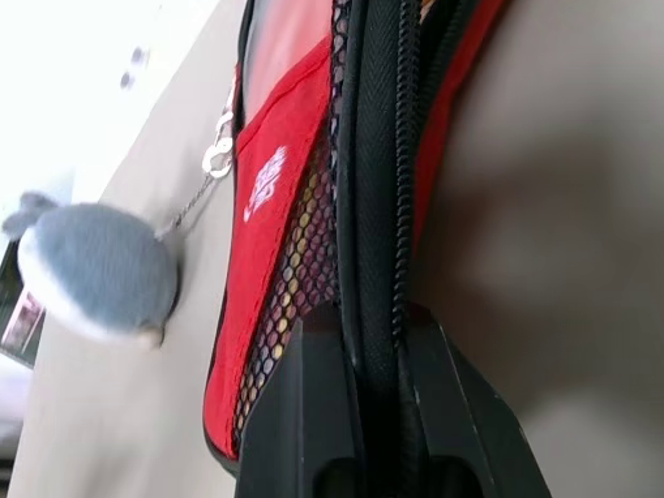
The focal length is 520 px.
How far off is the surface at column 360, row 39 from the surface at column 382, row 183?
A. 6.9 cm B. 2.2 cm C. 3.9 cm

B.

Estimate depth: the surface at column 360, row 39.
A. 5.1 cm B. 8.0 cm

B.

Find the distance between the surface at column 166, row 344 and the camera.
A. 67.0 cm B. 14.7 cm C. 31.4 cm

C.

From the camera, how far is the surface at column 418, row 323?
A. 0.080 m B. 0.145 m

A.

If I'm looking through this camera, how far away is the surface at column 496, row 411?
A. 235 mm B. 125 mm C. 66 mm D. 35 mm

C.

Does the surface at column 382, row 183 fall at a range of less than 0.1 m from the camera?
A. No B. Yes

B.

